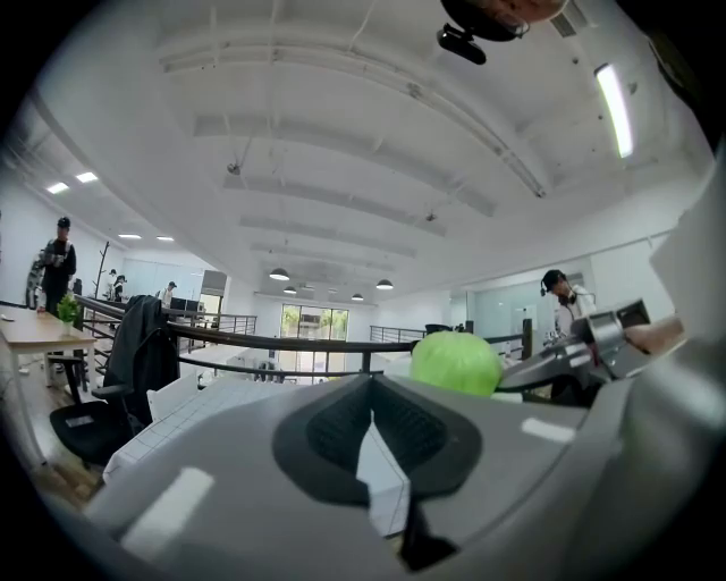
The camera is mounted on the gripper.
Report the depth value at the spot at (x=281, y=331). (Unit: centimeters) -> Around 591.8 centimeters.
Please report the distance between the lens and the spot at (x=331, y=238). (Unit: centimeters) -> It's 456.8 centimeters away.
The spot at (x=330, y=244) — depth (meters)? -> 4.944 meters, roughly.
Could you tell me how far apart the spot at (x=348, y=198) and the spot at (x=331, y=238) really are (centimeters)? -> 144.4 centimeters
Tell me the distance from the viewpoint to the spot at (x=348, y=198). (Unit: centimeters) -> I'd say 335.9 centimeters.
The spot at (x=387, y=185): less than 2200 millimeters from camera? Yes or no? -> no
